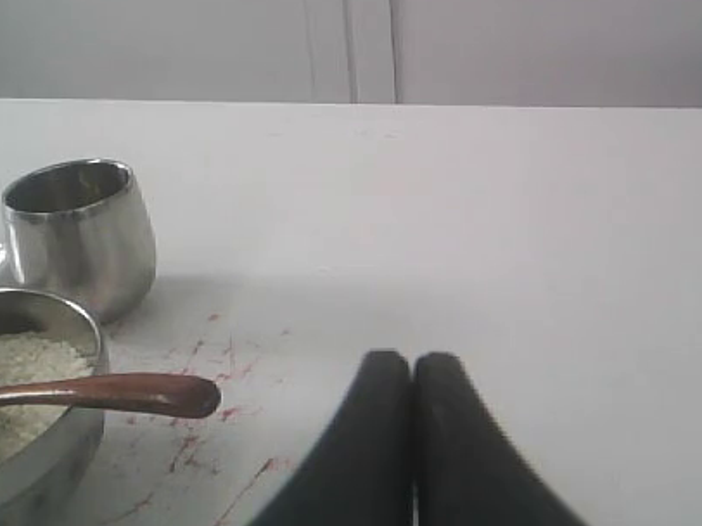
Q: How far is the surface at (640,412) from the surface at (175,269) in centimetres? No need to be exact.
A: 30
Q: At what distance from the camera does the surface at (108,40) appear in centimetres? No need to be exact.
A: 123
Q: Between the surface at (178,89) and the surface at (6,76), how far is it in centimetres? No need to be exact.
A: 27
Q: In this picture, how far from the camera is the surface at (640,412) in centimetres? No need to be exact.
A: 41
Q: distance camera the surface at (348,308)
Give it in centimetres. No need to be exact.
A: 50
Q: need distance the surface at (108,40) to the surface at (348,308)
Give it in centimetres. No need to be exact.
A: 88
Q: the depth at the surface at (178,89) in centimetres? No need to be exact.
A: 125
